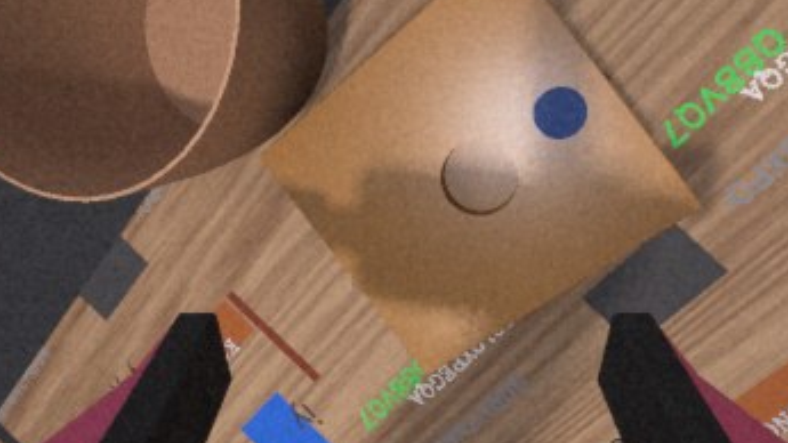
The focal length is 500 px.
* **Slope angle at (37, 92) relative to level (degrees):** 85°
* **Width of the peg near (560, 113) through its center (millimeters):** 12 millimetres
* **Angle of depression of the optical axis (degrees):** 70°
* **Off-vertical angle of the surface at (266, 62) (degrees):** 2°
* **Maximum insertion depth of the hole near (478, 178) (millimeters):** 7 millimetres
